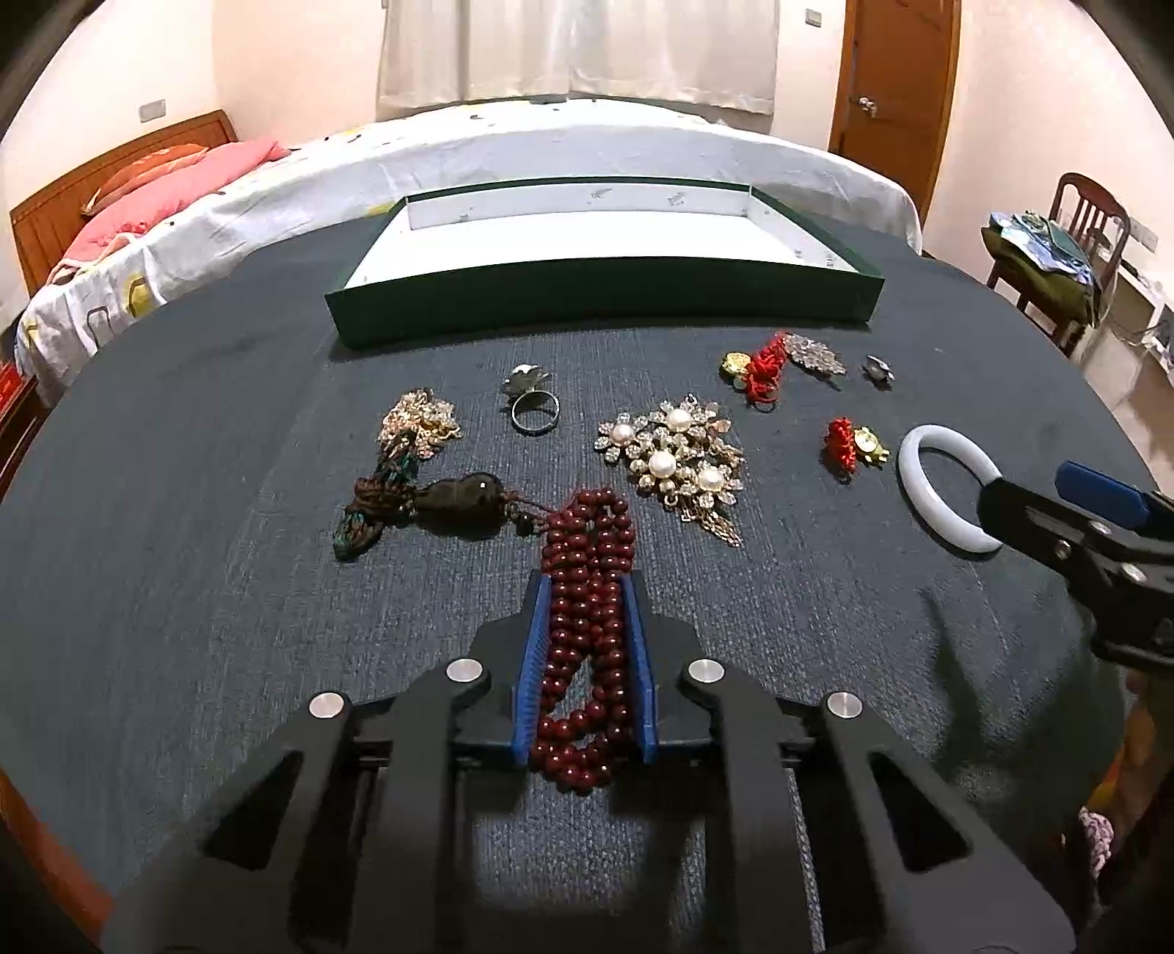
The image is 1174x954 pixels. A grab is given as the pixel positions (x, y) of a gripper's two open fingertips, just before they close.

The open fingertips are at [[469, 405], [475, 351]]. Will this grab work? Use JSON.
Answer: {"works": false, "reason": "misses"}

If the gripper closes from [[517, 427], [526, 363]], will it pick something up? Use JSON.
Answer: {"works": true}

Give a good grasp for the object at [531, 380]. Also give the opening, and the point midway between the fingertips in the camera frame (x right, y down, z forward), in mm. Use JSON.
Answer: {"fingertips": [[513, 432], [520, 360]], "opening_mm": 46, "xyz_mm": [-29, -33, 181]}

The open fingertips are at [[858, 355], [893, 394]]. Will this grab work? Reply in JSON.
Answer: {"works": true}

